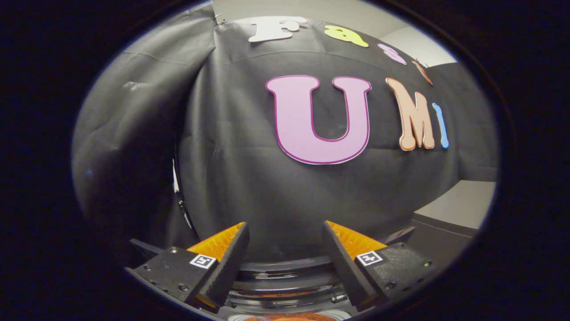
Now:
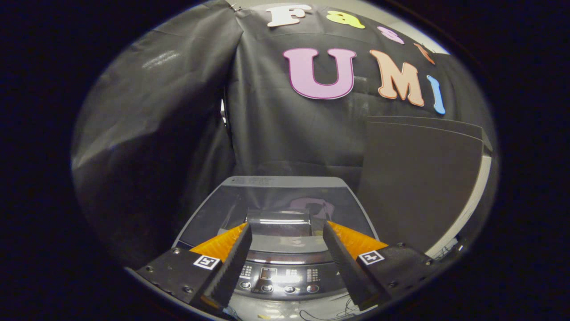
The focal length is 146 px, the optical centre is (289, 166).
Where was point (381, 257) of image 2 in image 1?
on the gripper
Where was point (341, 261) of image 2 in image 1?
on the gripper
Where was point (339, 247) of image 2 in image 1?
on the gripper
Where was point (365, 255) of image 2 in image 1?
on the gripper
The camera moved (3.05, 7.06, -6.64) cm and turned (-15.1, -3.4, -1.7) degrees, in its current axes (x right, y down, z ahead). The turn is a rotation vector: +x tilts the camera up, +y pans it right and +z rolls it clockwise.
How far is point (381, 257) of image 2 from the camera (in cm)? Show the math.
Same point in image 1: it moves with the camera, so can't triangulate
Estimated depth ≈ 5.8 cm
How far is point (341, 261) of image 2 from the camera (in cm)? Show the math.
Same point in image 1: it moves with the camera, so can't triangulate
Estimated depth ≈ 7.9 cm
